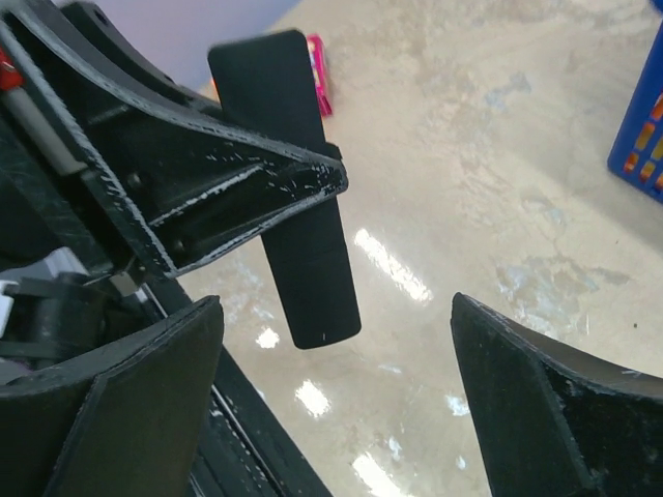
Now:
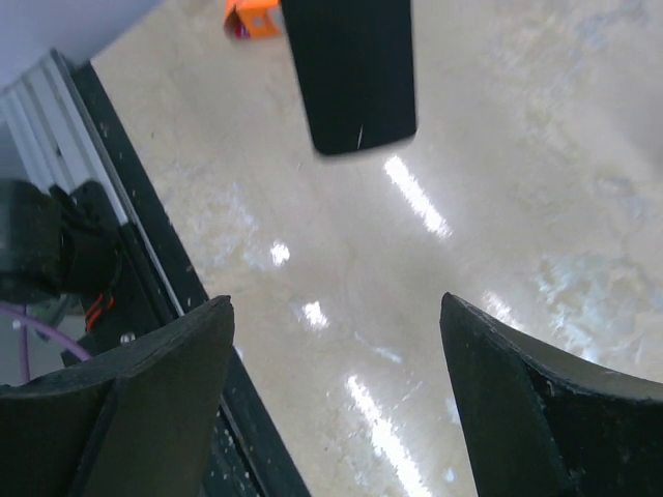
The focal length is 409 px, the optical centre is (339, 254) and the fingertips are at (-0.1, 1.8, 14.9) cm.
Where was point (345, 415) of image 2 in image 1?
[361, 429]
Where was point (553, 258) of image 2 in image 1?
[505, 265]
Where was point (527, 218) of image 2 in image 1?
[479, 239]
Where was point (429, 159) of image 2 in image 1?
[394, 209]
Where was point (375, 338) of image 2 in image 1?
[376, 356]
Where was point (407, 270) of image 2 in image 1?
[393, 296]
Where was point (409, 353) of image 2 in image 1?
[407, 364]
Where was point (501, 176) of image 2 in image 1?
[452, 211]
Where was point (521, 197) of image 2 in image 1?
[470, 224]
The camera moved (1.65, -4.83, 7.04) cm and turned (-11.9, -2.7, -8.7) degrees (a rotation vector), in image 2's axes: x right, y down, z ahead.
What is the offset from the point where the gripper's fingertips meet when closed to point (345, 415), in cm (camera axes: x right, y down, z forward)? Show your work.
Same point in image 1: (361, 429)
Lens distortion: small
Without the rotation = (361, 429) rotated by (11.9, 2.7, 8.7) degrees = (359, 339)
Shift in y = 339 - 415 = -76 px
Pixels from centre = 339 - 254 = 85 px
Depth = (focal length · move down - pixels from centre · move ahead) / shift = (409 · (-4.83) - 85 · 7.04) / (-76) = (-1975.47 - 598.4) / (-76) = -2573.87 / (-76) = 33.9 cm
Right of the camera = (x - centre x) · depth / focal length = (345 - 339) · 33.9 / 409 = 0.5 cm
Down from the camera = (y - centre y) · depth / focal length = (415 - 254) · 33.9 / 409 = 13.3 cm
From the fingertips = (right, down, depth) - fingertips = (0.5, 13.3, 33.9) - (-0.1, 1.8, 14.9) = (0.6, 11.5, 19.0) cm
If I closed now, would that point be between the fingertips? no
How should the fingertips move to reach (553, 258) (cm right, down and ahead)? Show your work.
Same point in image 1: (505, 265)
Lens distortion: small
Without the rotation = (505, 265) rotated by (11.9, 2.7, 8.7) degrees = (532, 206)
Shift in y = 206 - 258 = -52 px
Pixels from centre = 206 - 254 = -48 px
Depth = (focal length · move down - pixels from centre · move ahead) / shift = (409 · (-4.83) - (-48) · 7.04) / (-52) = (-1975.47 - (-337.92)) / (-52) = -1637.55 / (-52) = 31.5 cm
Right of the camera = (x - centre x) · depth / focal length = (553 - 339) · 31.5 / 409 = 16.5 cm
Down from the camera = (y - centre y) · depth / focal length = (258 - 254) · 31.5 / 409 = 0.3 cm
From the fingertips = (right, down, depth) - fingertips = (16.5, 0.3, 31.5) - (-0.1, 1.8, 14.9) = (16.6, -1.5, 16.6) cm
If I closed now, would that point be between the fingertips? no
